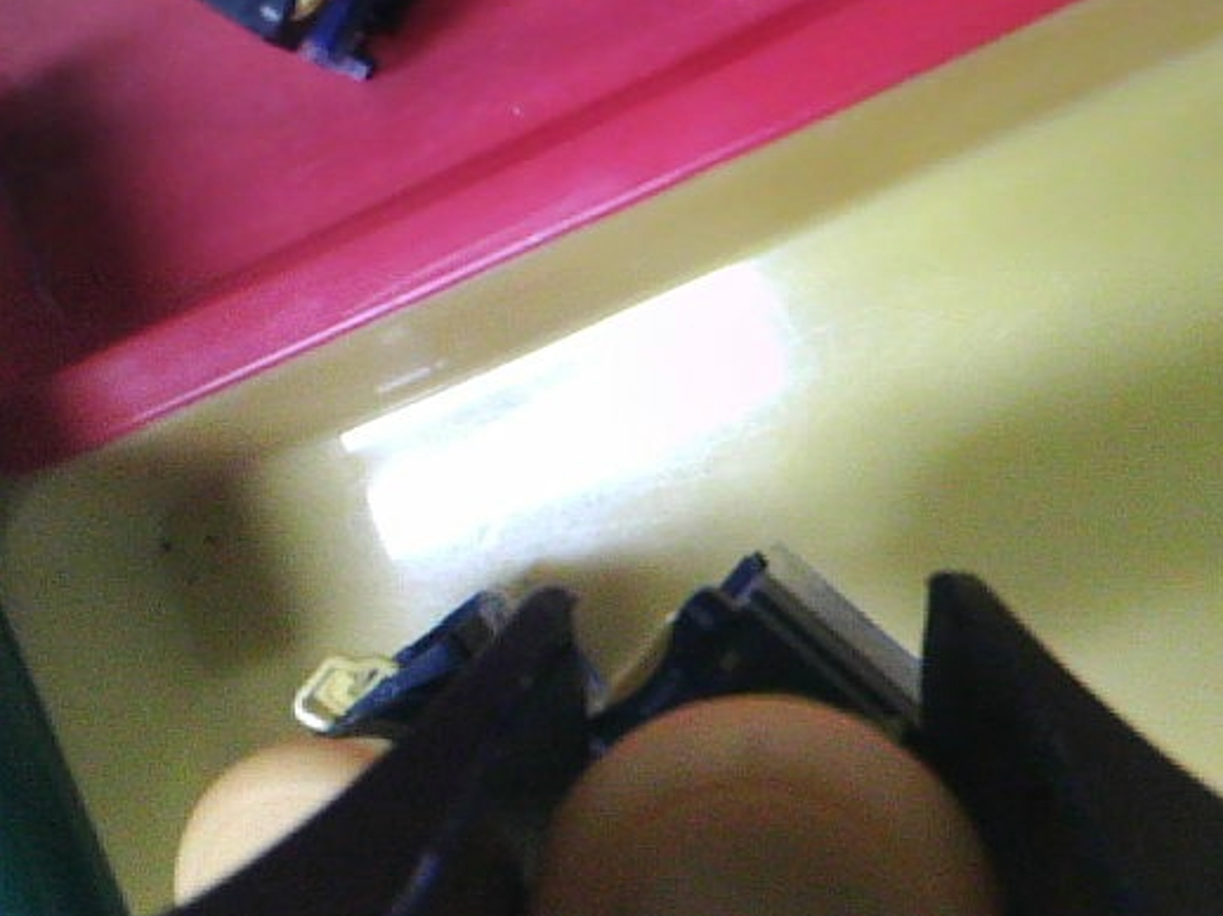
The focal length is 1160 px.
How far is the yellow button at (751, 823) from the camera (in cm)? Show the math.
True size ≈ 3.3 cm
Endpoints: (553, 823), (971, 823)
Size in pixels = 971 − 553 = 418 px
Depth = focal length × true size ÷ size in pixels = 1160 × 3.3 ÷ 418 = 9.2 cm
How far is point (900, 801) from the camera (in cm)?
9.1
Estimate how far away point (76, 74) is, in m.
0.23
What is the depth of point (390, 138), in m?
0.22
